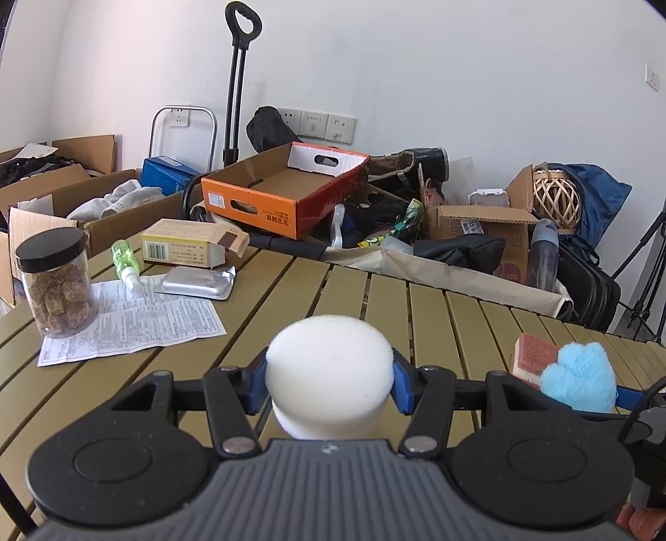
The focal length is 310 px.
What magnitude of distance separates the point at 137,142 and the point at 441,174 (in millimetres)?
1148

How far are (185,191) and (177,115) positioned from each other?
0.627m

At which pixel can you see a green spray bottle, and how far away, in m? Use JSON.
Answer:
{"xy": [127, 261], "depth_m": 0.341}

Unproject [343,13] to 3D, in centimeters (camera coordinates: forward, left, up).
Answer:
(73.0, -3.9, 85.3)

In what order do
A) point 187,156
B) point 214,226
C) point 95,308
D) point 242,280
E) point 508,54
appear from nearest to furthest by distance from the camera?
point 95,308
point 242,280
point 214,226
point 508,54
point 187,156

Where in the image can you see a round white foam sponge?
(329, 357)

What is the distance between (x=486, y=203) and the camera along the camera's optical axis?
0.750m

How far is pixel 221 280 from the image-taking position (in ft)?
1.231

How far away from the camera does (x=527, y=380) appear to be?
10.81 inches

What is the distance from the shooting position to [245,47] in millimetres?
632

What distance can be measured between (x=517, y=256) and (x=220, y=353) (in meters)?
0.595

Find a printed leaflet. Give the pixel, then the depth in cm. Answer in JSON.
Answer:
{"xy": [137, 328], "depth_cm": 27.5}

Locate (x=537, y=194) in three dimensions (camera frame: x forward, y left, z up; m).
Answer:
(0.768, -0.623, 0.254)

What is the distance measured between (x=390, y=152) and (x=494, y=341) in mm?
732

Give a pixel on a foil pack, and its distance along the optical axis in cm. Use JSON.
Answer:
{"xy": [196, 282], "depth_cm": 36.0}

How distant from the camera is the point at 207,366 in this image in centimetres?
25.8

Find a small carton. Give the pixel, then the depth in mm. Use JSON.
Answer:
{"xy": [186, 246], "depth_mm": 390}

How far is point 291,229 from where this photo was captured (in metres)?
0.513

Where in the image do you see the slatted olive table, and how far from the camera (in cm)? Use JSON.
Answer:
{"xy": [438, 320], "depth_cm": 39.0}

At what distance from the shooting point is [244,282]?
0.400 m

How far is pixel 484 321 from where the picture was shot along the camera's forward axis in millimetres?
406

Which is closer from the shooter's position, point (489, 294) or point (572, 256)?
point (489, 294)

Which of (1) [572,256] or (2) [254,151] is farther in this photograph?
(2) [254,151]
